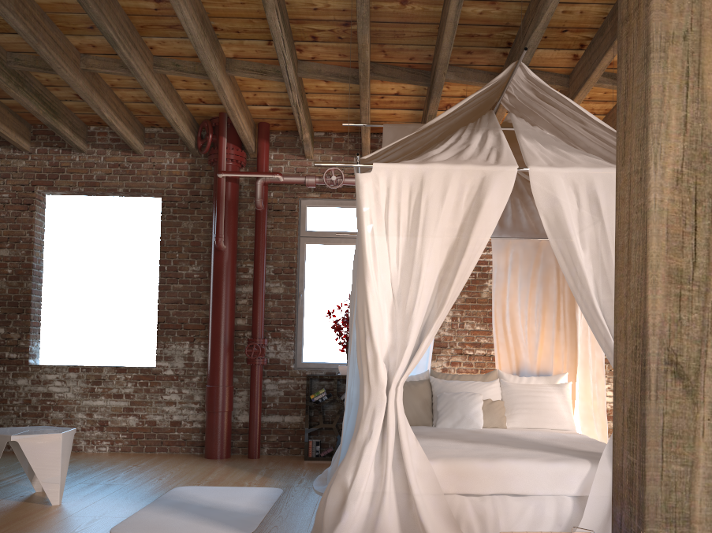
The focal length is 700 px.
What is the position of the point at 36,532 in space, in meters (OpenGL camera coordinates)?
(-1.84, -1.54, -3.98)

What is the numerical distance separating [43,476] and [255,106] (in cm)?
382

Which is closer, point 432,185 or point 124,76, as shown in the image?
point 432,185

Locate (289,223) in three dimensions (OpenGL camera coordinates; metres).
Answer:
(-0.69, 0.44, -7.34)

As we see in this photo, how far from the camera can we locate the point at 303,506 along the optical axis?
471cm

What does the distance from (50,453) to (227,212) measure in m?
3.06

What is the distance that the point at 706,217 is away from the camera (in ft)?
6.58

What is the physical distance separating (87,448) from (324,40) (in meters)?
4.64

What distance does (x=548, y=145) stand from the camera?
162 inches

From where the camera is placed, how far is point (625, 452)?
6.83 ft

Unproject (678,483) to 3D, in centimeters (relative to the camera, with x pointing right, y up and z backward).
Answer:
(93, -62, -191)

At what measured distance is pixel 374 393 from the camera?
364 centimetres

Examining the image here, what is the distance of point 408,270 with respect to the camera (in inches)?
148

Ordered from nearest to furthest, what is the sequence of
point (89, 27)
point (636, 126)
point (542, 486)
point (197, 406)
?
point (636, 126) < point (542, 486) < point (89, 27) < point (197, 406)

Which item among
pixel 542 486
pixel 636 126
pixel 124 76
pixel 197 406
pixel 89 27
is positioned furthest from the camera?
pixel 197 406

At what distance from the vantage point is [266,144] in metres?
7.20

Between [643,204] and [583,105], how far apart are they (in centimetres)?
485

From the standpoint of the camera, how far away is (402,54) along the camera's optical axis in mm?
5711

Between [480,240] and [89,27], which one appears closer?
[480,240]

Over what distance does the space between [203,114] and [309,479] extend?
3708 mm

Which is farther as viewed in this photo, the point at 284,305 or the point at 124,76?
the point at 284,305

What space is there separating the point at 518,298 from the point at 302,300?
2412mm

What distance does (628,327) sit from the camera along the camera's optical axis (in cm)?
212
